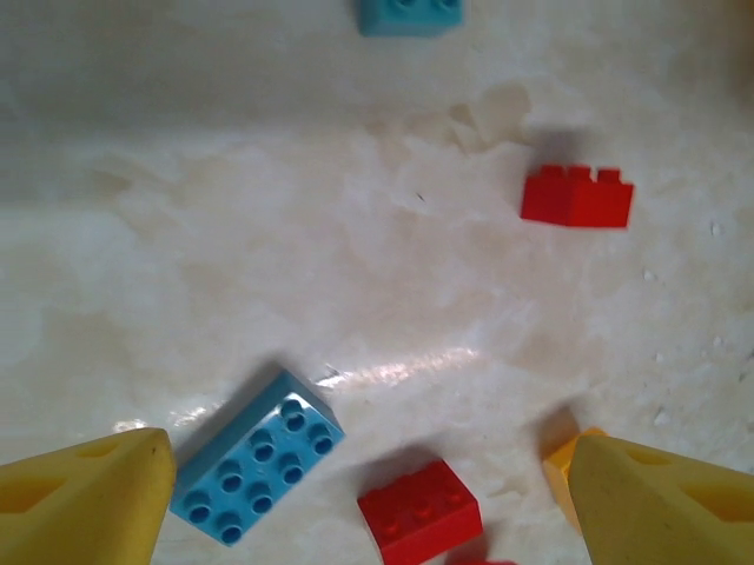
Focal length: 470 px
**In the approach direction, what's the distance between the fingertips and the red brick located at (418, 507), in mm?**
70 millimetres.

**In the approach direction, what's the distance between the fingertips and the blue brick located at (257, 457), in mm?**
58 millimetres.

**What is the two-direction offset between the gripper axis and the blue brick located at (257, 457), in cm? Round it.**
4 centimetres left / 6 centimetres down.

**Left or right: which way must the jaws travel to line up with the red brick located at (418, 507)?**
Right.

